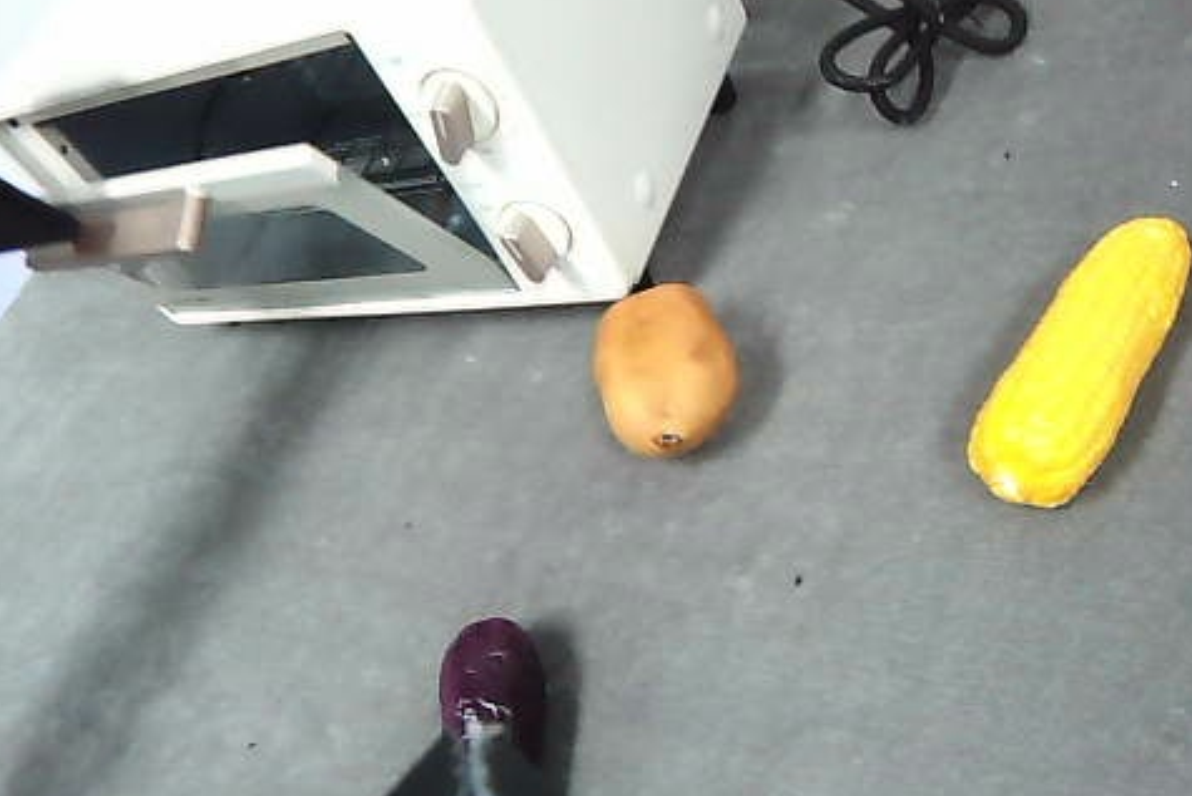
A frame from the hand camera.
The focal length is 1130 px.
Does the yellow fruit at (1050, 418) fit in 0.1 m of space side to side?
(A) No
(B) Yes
B
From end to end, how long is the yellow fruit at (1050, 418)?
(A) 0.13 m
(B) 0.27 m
A
